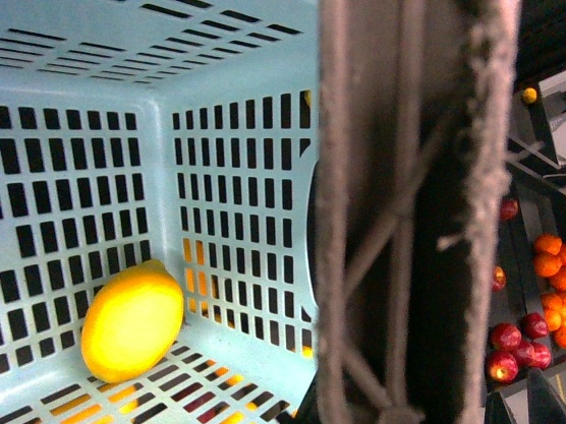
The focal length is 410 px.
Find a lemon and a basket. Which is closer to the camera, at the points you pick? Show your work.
Lemon: pixel (134, 317), depth ≈ 27.9 cm
Basket: pixel (159, 117), depth ≈ 31.0 cm
Comparison: 27.9 < 31.0
Closer to the camera: lemon
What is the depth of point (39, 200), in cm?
26.0
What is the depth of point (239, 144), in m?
0.279
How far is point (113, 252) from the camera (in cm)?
30.4
